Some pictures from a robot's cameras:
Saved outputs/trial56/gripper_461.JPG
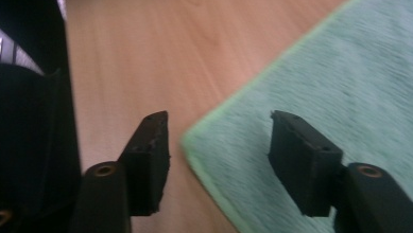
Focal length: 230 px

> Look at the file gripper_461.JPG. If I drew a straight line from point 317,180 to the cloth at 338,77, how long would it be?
89 mm
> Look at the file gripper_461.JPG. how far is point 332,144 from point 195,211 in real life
71 mm
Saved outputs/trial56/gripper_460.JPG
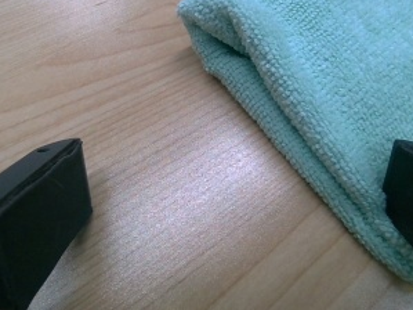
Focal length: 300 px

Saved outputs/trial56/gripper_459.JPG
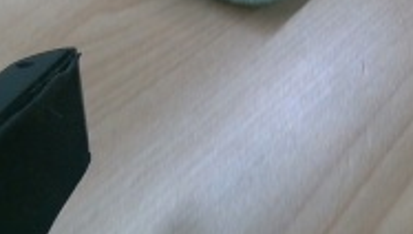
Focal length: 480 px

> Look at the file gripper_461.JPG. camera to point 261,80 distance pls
139 mm
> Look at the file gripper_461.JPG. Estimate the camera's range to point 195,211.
113 mm
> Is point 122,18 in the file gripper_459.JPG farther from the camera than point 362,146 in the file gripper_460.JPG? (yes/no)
Yes
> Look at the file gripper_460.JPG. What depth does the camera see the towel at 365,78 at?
101 mm
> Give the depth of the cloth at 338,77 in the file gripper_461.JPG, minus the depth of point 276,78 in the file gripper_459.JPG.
-32 mm
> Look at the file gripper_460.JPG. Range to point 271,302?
87 mm
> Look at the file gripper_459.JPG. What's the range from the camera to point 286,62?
169 mm
